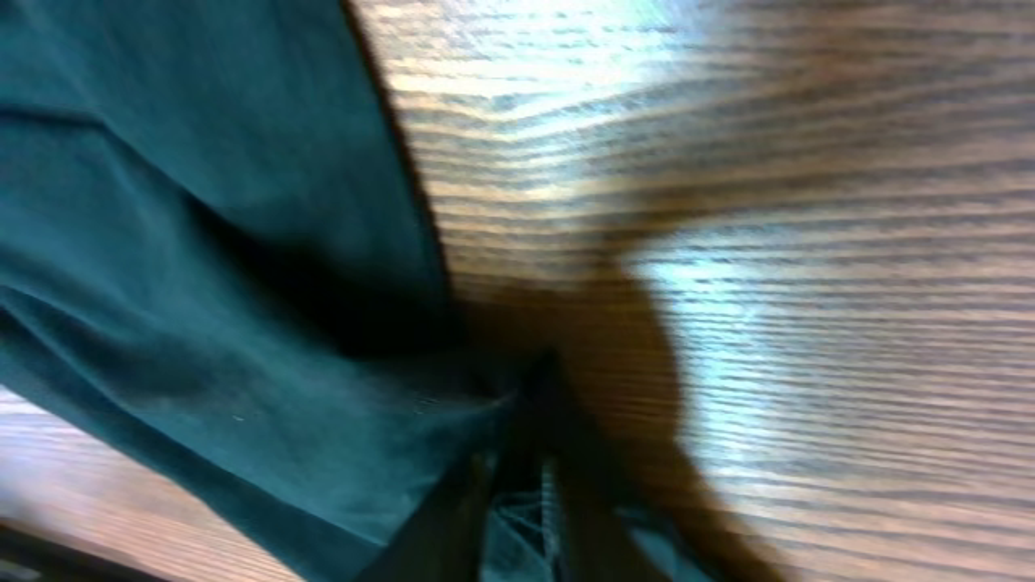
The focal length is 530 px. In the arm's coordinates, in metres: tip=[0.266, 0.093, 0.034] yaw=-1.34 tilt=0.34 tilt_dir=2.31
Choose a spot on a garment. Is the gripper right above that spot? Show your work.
Garment: at (223, 275)
Where the gripper would land: (567, 331)
Offset right in the picture ≈ -0.092 m
Offset up in the picture ≈ 0.006 m
Picture right, in the arm's axes = (cos(yaw), sin(yaw)) = (cos(-1.34), sin(-1.34)) = (0.229, -0.973)
Picture up, in the arm's axes = (-sin(yaw), cos(yaw)) = (0.973, 0.229)
Move = offset right × picture right + offset up × picture up = -0.092 × (0.229, -0.973) + 0.006 × (0.973, 0.229) = (-0.015, 0.091) m
Goal = tip + move = (0.266, 0.093) + (-0.015, 0.091) = (0.251, 0.184) m
Distance to move = √((-0.015)² + 0.091²) = 0.092 m
Lined up (within 0.02 m)? 0.092 ≥ 0.02, so no
